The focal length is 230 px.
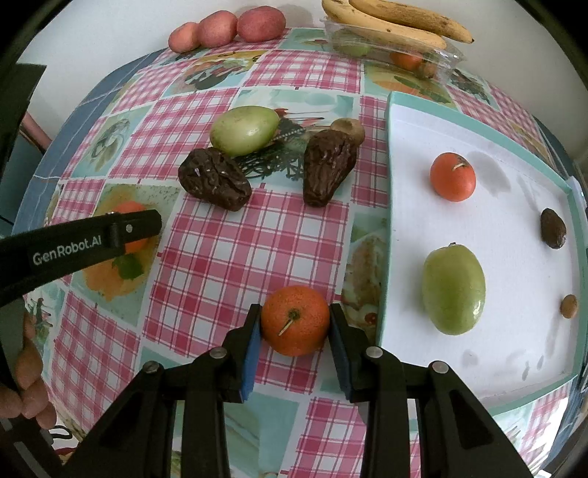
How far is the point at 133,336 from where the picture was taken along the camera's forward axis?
0.417 feet

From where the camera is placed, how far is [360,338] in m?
0.086

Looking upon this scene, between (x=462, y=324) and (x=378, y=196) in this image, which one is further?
(x=378, y=196)

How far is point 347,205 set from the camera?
144 millimetres

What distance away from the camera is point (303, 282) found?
0.133 meters

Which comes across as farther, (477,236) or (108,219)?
(477,236)

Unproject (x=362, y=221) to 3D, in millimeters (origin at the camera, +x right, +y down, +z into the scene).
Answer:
(45, -20, 140)

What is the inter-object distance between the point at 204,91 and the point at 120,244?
201mm

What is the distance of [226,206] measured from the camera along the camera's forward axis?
0.452 ft

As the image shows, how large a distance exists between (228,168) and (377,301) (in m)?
0.125

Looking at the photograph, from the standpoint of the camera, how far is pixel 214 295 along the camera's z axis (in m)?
0.134

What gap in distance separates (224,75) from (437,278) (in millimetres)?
294

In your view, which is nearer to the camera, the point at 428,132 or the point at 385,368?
the point at 385,368

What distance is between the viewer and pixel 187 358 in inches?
4.82

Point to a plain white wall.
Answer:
[92,55]

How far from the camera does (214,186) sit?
0.426ft

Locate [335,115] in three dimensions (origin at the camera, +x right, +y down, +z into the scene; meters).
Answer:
(0.037, -0.120, 0.168)

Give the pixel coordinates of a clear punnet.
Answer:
(441,61)

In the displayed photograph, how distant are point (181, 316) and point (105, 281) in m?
0.088
